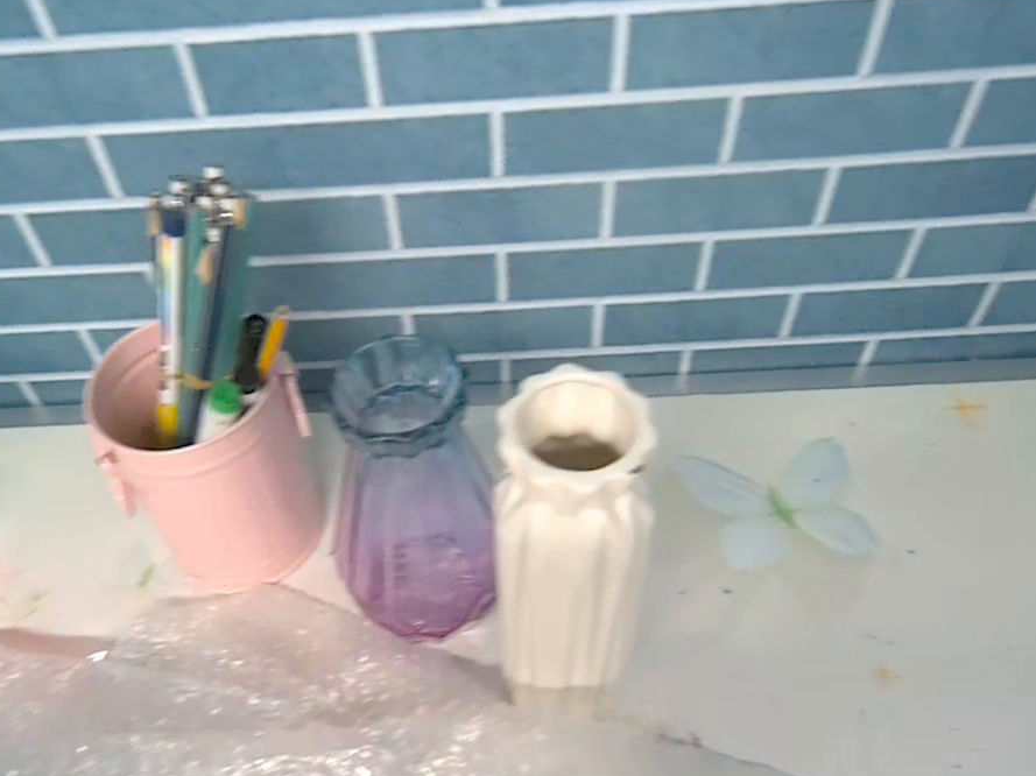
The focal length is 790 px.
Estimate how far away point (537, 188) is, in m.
0.45
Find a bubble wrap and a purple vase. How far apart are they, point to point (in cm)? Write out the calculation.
Bubble wrap: pixel (266, 762), depth ≈ 39.1 cm
Purple vase: pixel (414, 543), depth ≈ 37.1 cm
Offset in the image plane ≈ 12.7 cm
Depth offset = 39.1 - 37.1 = 2.0 cm
Total distance = √(offset in the image plane² + depth offset²) = √(12.7² + 2.0²) = 12.9 cm
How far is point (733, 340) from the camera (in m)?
0.54
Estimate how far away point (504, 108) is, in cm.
41.7
